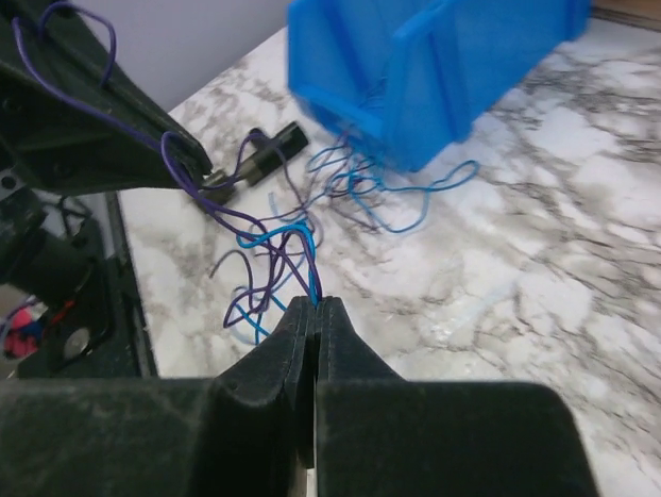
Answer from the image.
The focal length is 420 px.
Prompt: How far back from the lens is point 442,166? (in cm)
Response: 33.0 centimetres

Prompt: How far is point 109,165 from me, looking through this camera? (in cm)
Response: 18.0 centimetres

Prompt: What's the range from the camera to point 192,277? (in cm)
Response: 37.9 centimetres

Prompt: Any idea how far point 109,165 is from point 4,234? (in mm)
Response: 249 millimetres

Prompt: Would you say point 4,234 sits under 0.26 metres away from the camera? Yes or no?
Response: no

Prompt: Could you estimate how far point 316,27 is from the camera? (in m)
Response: 0.360 metres

